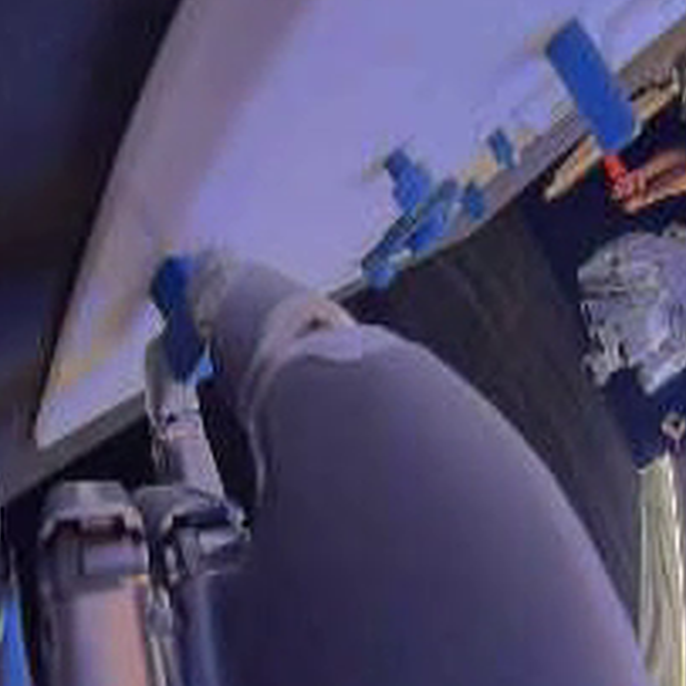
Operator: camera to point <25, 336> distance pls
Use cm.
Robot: Estimated at 10.8 centimetres.
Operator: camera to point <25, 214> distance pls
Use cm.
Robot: Estimated at 7.8 centimetres.
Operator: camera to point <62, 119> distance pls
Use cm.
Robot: Estimated at 6.9 centimetres.
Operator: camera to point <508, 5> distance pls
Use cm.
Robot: Estimated at 9.7 centimetres.
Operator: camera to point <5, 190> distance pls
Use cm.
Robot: Estimated at 6.9 centimetres.
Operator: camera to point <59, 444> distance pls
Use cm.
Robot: Estimated at 19.2 centimetres.
